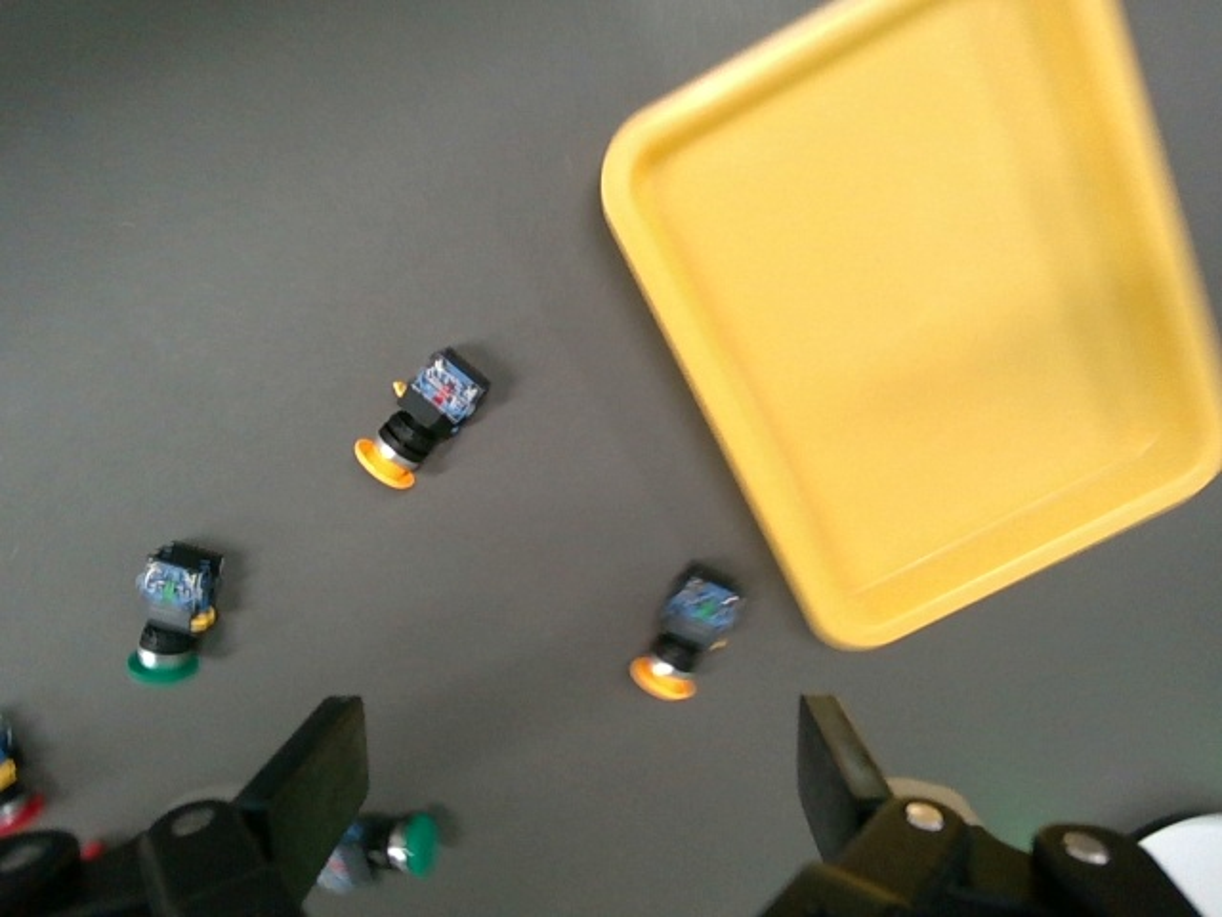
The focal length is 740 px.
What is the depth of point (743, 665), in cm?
47.9
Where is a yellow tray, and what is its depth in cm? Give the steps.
Location: (898, 228)
Edges: (698, 402), (1165, 175)
Span in pixels = √((1165 - 698)² + (402 - 175)²) = 519 px
Actual span ≈ 27.0 cm
Distance from the camera = focal length · actual span / span in pixels = 740 · 27.0 / 519 = 38.5 cm
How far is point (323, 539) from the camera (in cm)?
44.4
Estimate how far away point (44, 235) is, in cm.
39.1
